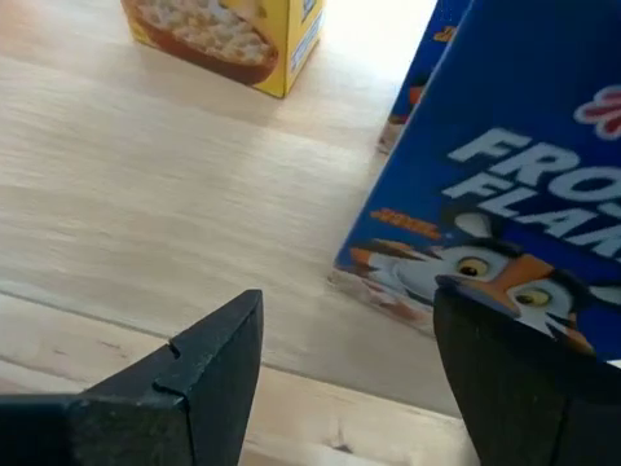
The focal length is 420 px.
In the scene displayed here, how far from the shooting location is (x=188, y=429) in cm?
6.0

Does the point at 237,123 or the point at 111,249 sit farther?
the point at 237,123

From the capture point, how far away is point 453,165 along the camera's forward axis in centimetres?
7.2

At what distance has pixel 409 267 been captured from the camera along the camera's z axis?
10.9 cm

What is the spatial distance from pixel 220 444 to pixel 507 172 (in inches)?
2.67

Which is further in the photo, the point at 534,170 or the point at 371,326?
the point at 371,326

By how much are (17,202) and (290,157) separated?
0.100 m

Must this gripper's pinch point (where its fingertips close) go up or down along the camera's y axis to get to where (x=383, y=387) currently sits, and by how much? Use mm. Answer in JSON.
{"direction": "down", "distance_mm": 33}

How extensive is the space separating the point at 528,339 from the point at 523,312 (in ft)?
0.092

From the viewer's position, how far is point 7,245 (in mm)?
144

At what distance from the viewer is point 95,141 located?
161mm

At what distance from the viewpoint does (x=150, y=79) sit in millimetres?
175

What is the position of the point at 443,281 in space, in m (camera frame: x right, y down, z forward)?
(0.034, 0.012, 0.107)

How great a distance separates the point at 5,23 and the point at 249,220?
137mm

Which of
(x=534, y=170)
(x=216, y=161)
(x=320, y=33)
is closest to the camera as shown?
(x=534, y=170)

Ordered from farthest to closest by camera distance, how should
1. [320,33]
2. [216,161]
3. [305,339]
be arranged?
[320,33] > [216,161] > [305,339]

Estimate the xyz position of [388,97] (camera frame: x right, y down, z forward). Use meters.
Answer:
(0.034, -0.059, 0.184)

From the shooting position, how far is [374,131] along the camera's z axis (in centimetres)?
17.7

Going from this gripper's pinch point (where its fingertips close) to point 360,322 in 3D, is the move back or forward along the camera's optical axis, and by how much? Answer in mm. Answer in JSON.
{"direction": "forward", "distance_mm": 38}

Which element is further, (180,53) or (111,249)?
(180,53)

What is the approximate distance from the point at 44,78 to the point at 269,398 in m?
0.214

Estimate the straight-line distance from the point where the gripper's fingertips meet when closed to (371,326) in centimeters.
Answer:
4.1

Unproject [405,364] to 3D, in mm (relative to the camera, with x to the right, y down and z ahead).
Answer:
(33, 45, 143)

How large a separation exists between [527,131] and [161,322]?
122mm

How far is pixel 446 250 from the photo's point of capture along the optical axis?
9.4 cm

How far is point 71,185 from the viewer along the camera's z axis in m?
0.154

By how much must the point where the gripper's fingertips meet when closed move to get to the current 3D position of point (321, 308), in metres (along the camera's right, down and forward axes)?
(-0.008, 0.008, 0.038)
